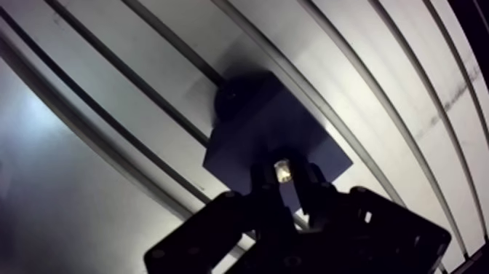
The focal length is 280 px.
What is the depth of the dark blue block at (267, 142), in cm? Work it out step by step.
Physical size ≈ 7.3 cm
Endpoints: (224, 183), (305, 108)
Size in the image = sqrt((305 - 224)^2 + (183 - 108)^2) = 110 px
Distance = focal length * physical size / size in the image = 280 * 7.3 / 110 = 18.6 cm
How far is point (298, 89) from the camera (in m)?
0.24
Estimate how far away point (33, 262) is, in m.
0.34
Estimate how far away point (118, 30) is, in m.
0.22
